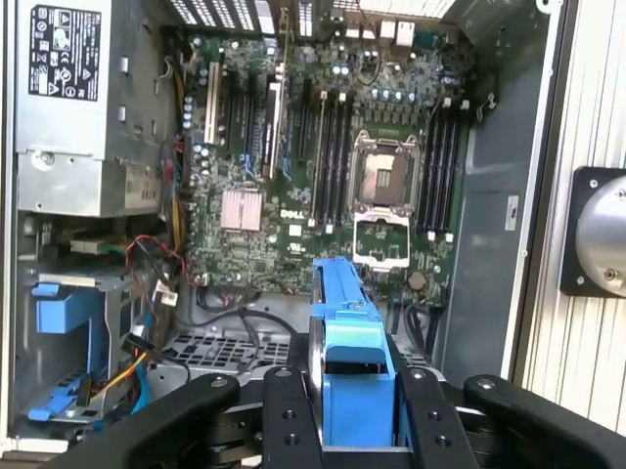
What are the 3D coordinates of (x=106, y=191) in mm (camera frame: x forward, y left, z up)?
(299, 162, 38)

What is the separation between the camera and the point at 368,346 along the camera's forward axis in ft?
0.387

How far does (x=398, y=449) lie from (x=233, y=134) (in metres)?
0.394

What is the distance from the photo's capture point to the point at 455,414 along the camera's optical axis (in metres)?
0.092

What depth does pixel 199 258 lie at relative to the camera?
1.450ft

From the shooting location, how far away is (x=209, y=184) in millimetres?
435

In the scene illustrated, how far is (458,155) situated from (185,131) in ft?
1.005

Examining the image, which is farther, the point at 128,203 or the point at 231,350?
the point at 231,350

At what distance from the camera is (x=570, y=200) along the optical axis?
468mm

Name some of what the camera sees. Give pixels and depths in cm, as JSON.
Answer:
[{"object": "blue carrier", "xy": [351, 370], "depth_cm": 11.9}]

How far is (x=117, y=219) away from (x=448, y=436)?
40.3 cm

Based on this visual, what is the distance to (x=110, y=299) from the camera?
0.314 meters

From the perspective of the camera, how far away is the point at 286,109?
1.297 ft

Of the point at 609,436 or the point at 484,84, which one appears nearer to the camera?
the point at 609,436

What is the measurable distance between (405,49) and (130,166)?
30.9cm

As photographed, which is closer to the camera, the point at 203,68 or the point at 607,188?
the point at 203,68

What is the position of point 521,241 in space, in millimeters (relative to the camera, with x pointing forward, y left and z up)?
(303, -164, -2)

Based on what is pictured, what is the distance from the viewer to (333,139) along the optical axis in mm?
430
